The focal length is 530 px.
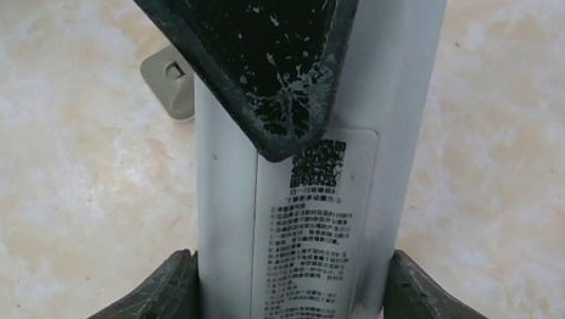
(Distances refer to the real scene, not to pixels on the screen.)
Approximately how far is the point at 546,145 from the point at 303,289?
0.286 metres

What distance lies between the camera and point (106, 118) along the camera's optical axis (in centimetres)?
35.2

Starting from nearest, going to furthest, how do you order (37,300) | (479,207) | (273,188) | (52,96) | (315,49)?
(315,49) < (273,188) < (37,300) < (479,207) < (52,96)

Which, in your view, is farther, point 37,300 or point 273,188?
point 37,300

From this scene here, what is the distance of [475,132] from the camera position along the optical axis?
0.350 m

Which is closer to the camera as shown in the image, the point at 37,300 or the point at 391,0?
the point at 391,0

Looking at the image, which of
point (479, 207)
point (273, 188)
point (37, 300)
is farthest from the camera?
point (479, 207)

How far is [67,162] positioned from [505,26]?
318mm

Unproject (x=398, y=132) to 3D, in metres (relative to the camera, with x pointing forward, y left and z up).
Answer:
(0.106, -0.024, 0.005)

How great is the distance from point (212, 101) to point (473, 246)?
10.35 inches

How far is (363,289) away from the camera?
0.409 ft

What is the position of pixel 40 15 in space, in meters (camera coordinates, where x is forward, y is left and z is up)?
(0.381, 0.169, 0.100)

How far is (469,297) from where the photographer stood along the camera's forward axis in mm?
308

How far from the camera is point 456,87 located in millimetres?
362

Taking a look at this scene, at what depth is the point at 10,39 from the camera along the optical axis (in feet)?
1.226

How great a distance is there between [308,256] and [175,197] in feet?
0.738

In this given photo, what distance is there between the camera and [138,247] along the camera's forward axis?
320 mm

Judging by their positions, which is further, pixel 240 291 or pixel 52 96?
pixel 52 96

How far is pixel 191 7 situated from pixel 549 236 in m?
0.311

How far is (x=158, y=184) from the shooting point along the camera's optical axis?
1.098ft

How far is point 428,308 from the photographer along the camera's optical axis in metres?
0.099

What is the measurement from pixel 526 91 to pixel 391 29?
30.5 centimetres

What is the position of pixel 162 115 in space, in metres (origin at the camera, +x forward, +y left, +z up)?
(0.353, 0.078, 0.029)
